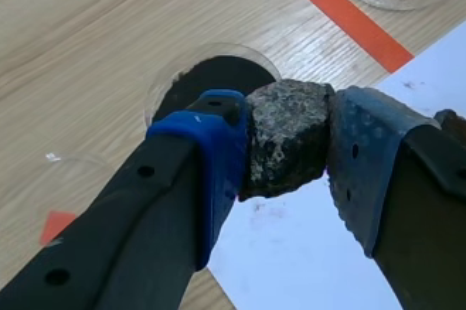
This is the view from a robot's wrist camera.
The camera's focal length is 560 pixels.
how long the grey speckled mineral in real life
0.029 m

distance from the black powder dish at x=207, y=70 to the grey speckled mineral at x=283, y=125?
0.224 m

